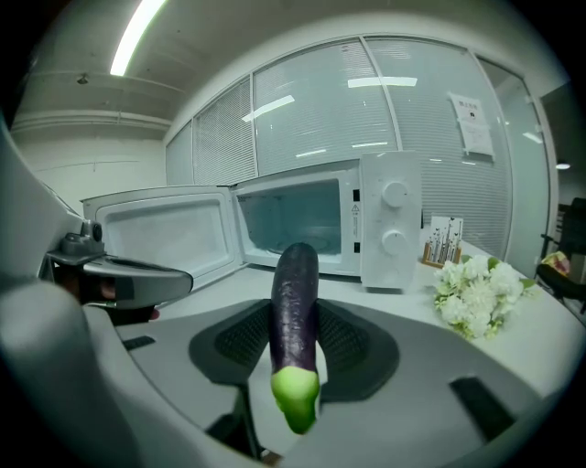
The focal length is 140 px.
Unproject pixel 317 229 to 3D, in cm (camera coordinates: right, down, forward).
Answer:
(10.2, -1.1, 57.3)

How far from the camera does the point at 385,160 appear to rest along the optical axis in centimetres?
17.9

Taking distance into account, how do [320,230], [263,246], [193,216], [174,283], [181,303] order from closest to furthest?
[174,283]
[181,303]
[193,216]
[263,246]
[320,230]

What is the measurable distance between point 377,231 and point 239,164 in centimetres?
132.1

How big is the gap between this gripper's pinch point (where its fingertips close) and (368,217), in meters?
0.19

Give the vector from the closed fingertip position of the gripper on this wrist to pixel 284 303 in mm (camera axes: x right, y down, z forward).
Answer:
(0, 3, -6)

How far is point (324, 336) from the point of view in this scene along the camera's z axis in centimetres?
9.0

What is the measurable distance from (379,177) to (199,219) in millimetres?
387

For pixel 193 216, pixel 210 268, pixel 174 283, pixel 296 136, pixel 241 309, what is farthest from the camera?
pixel 296 136

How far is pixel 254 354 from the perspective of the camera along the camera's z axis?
3.03 inches

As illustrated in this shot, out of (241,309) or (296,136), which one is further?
(296,136)

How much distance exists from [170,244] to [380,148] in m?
1.09

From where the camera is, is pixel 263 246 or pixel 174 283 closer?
pixel 174 283

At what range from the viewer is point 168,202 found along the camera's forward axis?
0.23 m

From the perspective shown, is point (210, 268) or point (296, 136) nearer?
point (210, 268)

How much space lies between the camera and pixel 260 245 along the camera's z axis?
1.537ft

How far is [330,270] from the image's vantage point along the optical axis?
296 millimetres

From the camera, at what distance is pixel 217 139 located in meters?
1.23

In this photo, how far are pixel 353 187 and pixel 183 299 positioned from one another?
43.7cm

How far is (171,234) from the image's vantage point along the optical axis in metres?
0.25

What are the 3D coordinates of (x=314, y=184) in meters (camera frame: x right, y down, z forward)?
(0.046, -0.103, 0.281)

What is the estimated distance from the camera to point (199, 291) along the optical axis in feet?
0.94

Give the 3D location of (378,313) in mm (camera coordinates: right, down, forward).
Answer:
(51, 48, 67)

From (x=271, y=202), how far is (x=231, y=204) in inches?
8.15

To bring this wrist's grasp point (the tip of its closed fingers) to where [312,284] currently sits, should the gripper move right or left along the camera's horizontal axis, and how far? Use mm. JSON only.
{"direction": "right", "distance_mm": 24}

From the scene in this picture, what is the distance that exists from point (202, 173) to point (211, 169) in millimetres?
181

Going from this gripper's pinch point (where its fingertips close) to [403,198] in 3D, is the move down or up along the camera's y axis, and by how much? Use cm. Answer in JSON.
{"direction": "up", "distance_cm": 10.4}
